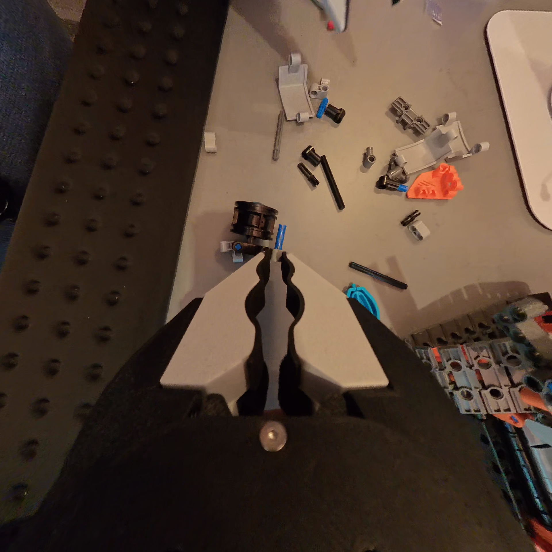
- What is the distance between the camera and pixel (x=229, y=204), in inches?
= 7.0
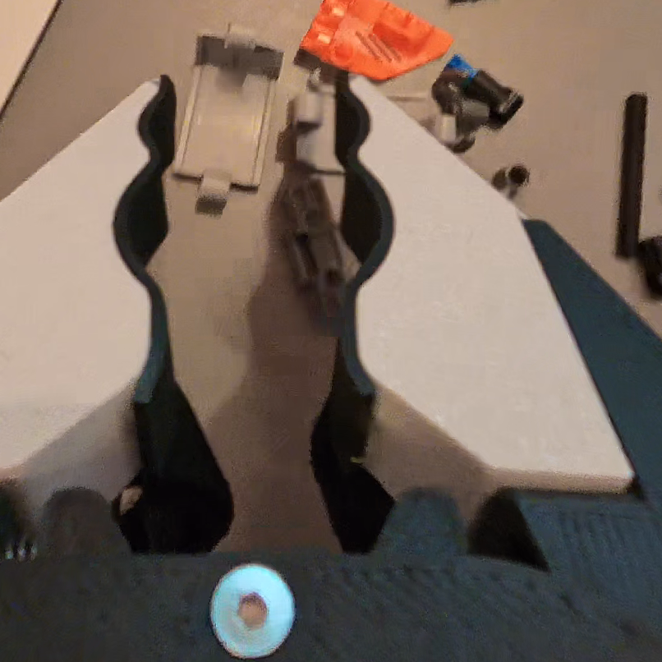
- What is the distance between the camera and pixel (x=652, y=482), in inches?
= 2.8
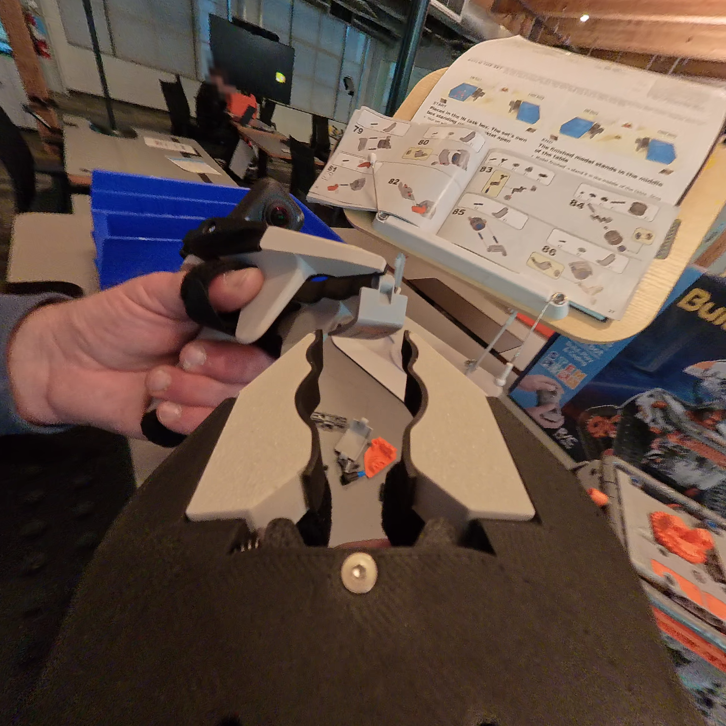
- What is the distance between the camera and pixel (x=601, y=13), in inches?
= 159.1
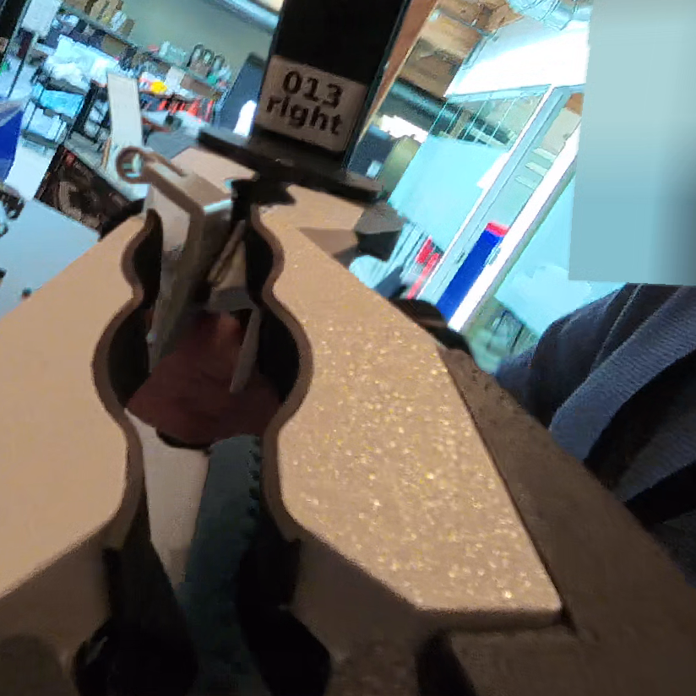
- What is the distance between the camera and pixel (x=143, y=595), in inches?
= 11.4
